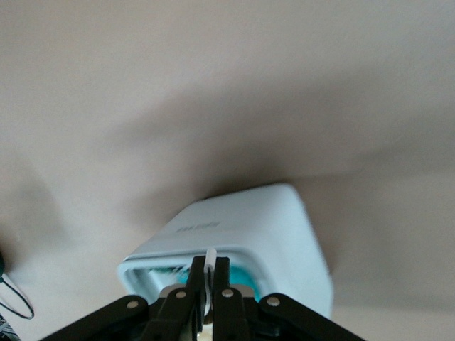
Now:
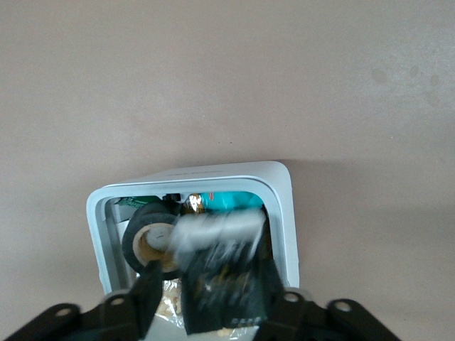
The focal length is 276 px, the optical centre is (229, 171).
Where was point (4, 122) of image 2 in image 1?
[57, 182]
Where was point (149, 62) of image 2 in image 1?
[142, 110]
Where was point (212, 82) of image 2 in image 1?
[202, 117]
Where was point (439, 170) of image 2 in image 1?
out of view
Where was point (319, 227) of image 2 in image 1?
[343, 236]
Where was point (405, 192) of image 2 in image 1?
[429, 192]
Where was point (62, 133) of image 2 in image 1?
[99, 183]
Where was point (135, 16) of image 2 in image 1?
[116, 71]
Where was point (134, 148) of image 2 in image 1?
[157, 188]
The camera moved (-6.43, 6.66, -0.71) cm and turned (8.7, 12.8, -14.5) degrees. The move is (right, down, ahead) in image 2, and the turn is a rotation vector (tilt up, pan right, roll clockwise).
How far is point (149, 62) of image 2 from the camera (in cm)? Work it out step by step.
Match in image 1: (142, 110)
Lens distortion: small
Corrected for the turn = (142, 110) rotated by (-8.7, -12.8, 14.5) degrees = (87, 120)
Shift in x = 87 - 149 = -62 px
Pixels from centre = 87 - 229 = -142 px
Depth = (focal length * move right - pixels from centre * move ahead) / shift = (276 * (-6.43) - (-142) * (-0.71)) / (-62) = (-1774.68 - 100.82) / (-62) = -1875.5 / (-62) = 30.2 cm
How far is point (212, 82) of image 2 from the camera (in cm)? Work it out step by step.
Match in image 1: (202, 117)
Lens distortion: small
Corrected for the turn = (202, 117) rotated by (-8.7, -12.8, 14.5) degrees = (149, 145)
Shift in x = 149 - 212 = -63 px
Pixels from centre = 149 - 229 = -80 px
Depth = (focal length * move right - pixels from centre * move ahead) / shift = (276 * (-6.43) - (-80) * (-0.71)) / (-63) = (-1774.68 - 56.8) / (-63) = -1831.48 / (-63) = 29.1 cm
